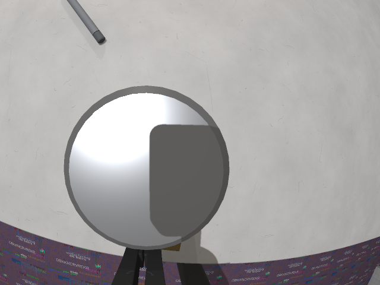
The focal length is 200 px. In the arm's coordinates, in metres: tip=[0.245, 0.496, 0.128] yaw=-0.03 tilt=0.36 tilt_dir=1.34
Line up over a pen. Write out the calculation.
Pen: at (87, 21)
Going straight down, the gripper lands at: (148, 197)
Error right in the picture ~ -0.069 m
Error up in the picture ~ 0.180 m
Picture right, in the arm's axes = (cos(yaw), sin(yaw)) = (cos(-0.03), sin(-0.03)) = (1.000, -0.030)
Picture up, in the arm's axes = (-sin(yaw), cos(yaw)) = (0.030, 1.000)
Move = error right * picture right + error up * picture up = -0.069 * (1.000, -0.030) + 0.180 * (0.030, 1.000) = (-0.064, 0.182) m
Target = tip + move = (0.245, 0.496) + (-0.064, 0.182) = (0.181, 0.678) m
Distance to move = sqrt((-0.064)**2 + 0.182**2) = 0.193 m
Lined up to begin with (within 0.02 m)? 0.193 >= 0.02, so no
